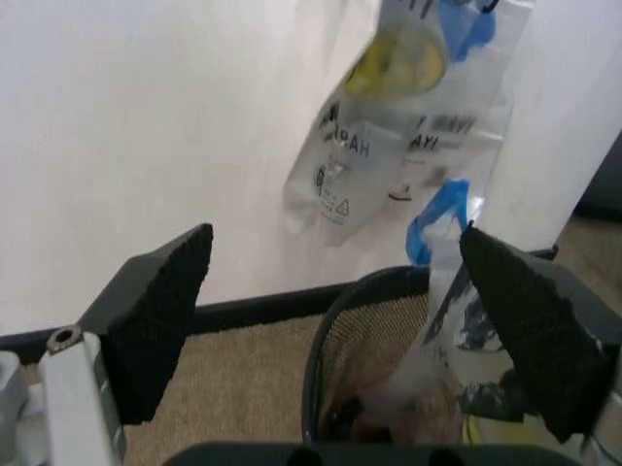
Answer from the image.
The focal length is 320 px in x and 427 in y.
Of pixel <224, 25> and pixel <39, 329>, the one sitting further away is pixel <39, 329>.
Seen from the camera, pixel <200, 403> lies at a depth of 47 cm.
Pixel <568, 252> and pixel <286, 172> differ in depth, and the closer of them is pixel <286, 172>.
From where the picture was taken, pixel <442, 28> is about 35 cm away.
A string stretched from pixel <224, 25> to pixel <286, 172> would measure 16 cm.
Pixel <529, 116> sits 50 cm from the camera.
From pixel <39, 329> to pixel <529, 116> it is 79 cm.
